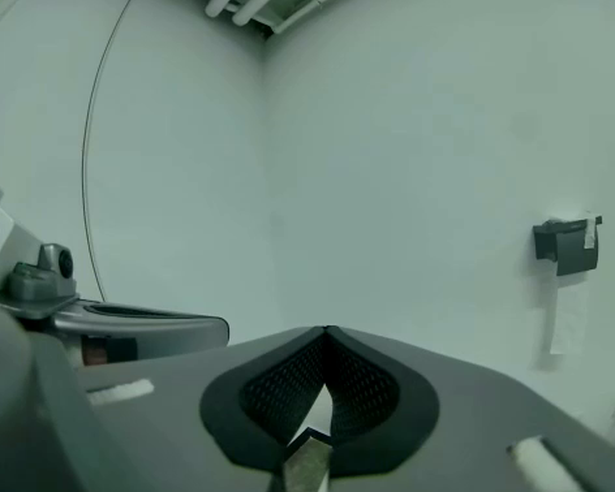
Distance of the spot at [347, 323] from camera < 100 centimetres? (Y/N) Y
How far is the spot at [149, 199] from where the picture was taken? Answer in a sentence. I'd say 61.3 centimetres.
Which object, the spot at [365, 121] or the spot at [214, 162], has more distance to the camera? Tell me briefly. The spot at [214, 162].
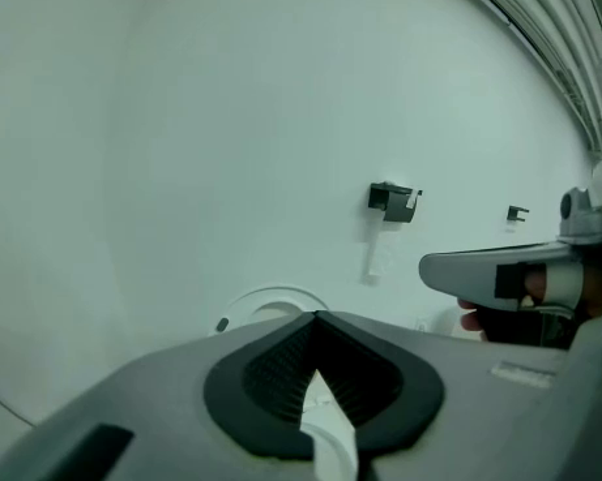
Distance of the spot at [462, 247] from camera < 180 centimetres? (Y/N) Y
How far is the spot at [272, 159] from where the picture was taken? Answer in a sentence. I'd say 64.7 centimetres.
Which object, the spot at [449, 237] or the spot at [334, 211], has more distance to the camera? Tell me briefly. The spot at [449, 237].
